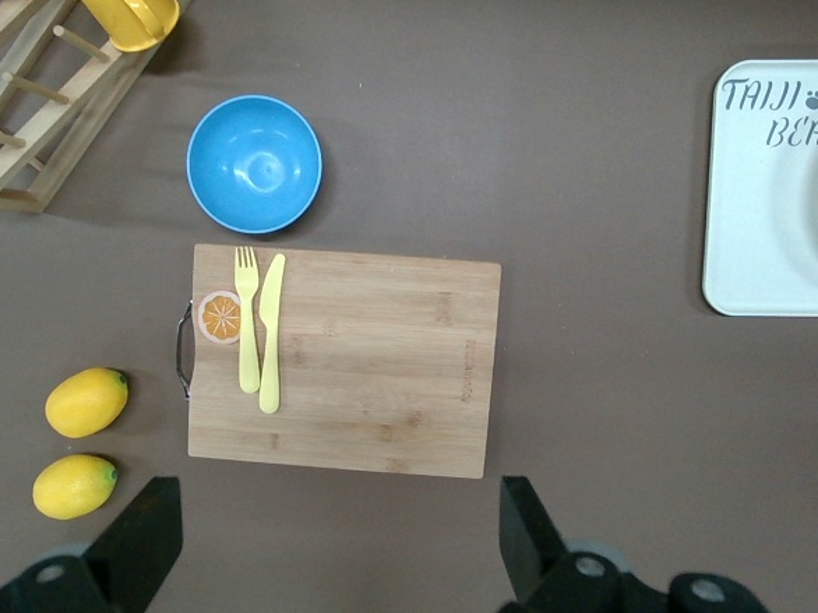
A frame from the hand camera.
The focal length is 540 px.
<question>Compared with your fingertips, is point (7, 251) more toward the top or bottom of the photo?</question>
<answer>top</answer>
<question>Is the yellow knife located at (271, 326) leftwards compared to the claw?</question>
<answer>yes</answer>
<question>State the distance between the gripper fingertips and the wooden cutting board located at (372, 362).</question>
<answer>roughly 0.419 meters</answer>
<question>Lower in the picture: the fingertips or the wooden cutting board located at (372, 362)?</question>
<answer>the fingertips</answer>
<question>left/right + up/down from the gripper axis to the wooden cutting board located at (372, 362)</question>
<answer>right: 0.005 meters / down: 0.059 meters</answer>
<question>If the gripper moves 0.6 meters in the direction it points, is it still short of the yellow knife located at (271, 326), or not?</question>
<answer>no</answer>
